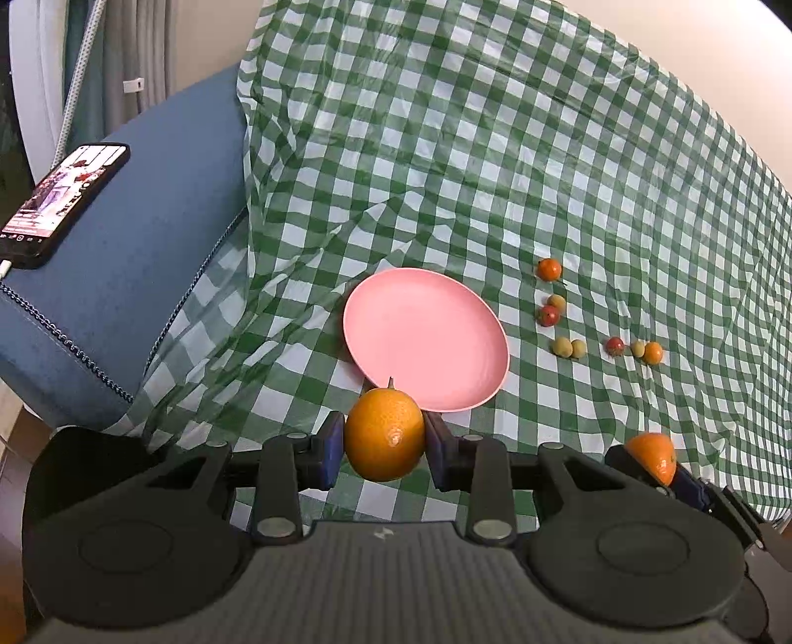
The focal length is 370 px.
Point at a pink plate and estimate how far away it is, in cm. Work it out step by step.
Position in the image: (426, 337)
Endpoints: (348, 299), (504, 377)
Size in the image = sqrt((504 - 348)^2 + (377 - 299)^2) = 174 px
Actual size ≈ 19.8 cm
Distance from the camera = focal length * actual size / size in the image = 370 * 19.8 / 174 = 42.1 cm
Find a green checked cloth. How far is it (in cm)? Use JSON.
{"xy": [495, 149], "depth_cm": 58.0}
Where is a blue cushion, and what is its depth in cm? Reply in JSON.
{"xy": [124, 248], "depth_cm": 23.5}
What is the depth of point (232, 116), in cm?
37.0
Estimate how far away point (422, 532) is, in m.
0.059
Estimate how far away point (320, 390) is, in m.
0.359
